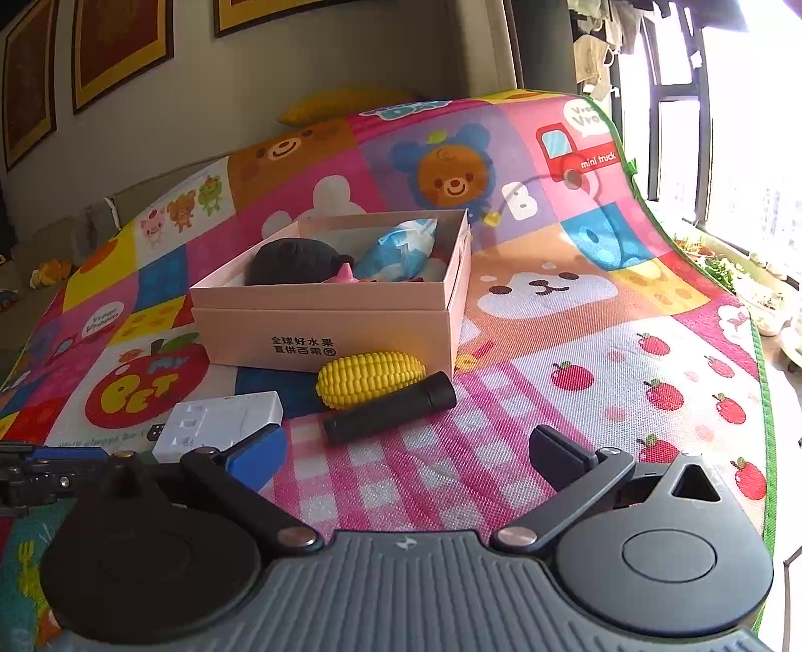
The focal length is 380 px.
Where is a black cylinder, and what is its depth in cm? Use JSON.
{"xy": [432, 394], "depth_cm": 20.4}
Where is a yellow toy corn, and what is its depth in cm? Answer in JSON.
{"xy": [349, 381], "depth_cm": 21.3}
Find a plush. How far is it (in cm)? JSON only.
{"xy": [285, 261], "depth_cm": 29.7}
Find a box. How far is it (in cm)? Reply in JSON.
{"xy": [268, 327], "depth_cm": 24.7}
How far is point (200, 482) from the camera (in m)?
0.071
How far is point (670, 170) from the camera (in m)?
2.154
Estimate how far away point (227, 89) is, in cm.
104.0
